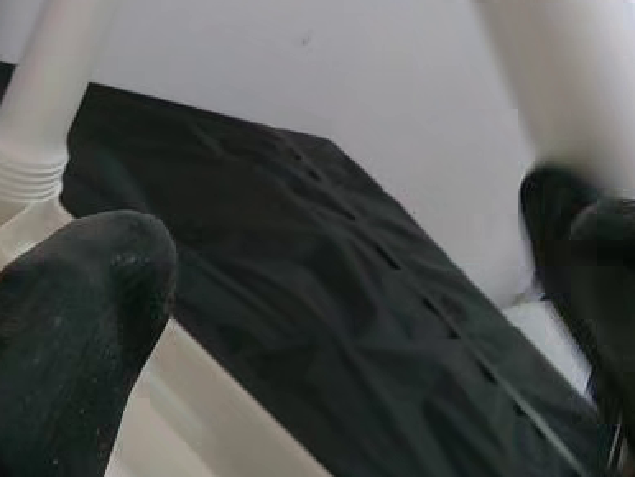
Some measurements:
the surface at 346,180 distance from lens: 29.8 inches
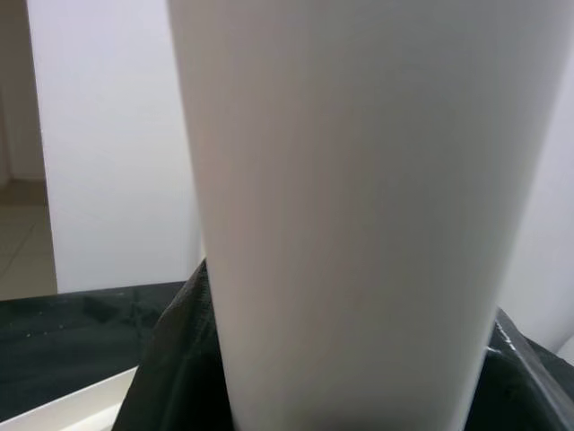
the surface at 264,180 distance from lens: 2.1 inches
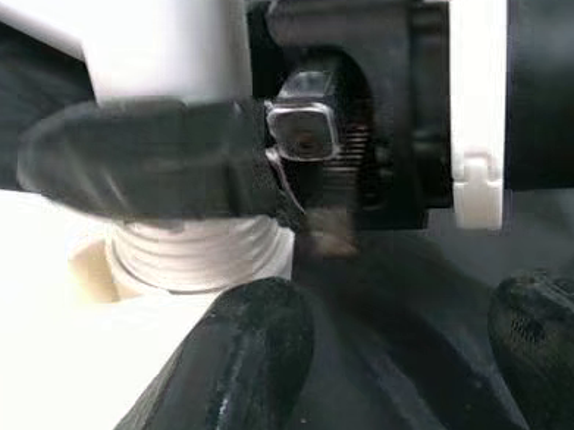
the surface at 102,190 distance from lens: 4.8 inches
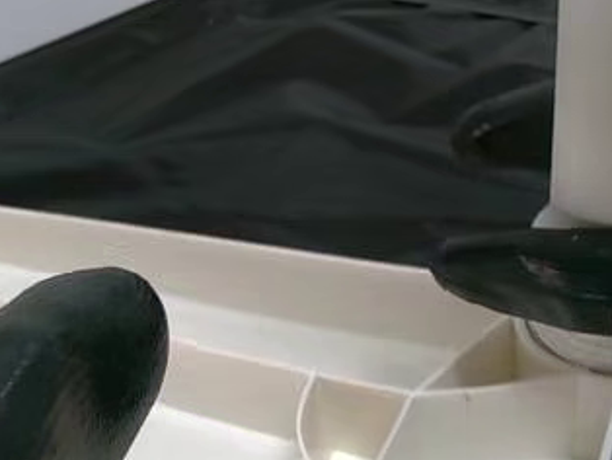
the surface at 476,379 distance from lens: 8.9 inches
